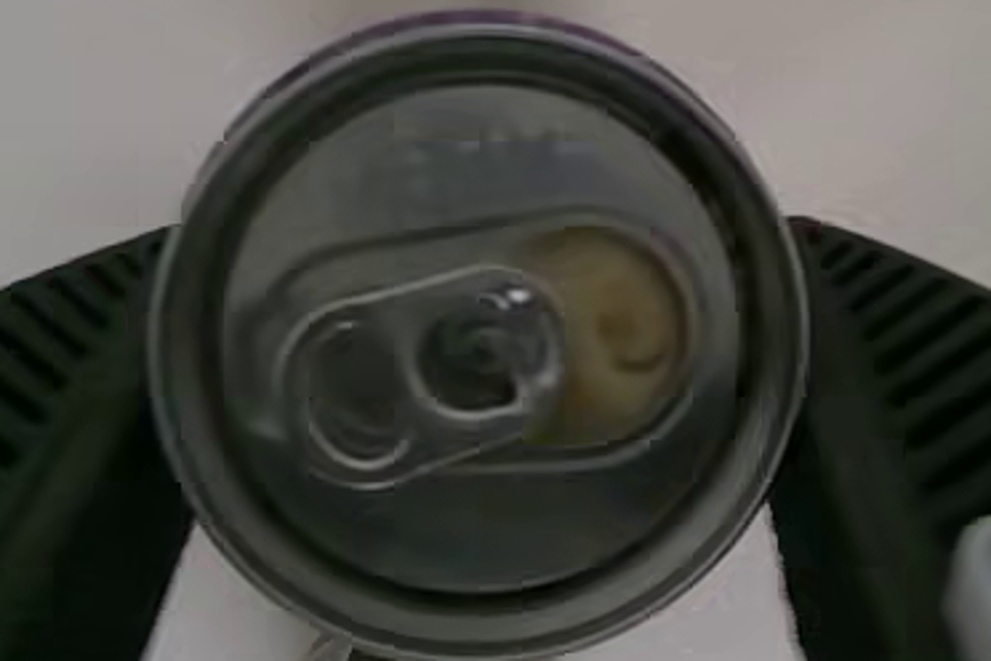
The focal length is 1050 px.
The width across the can located at (478, 323) works out to 0.05 meters.
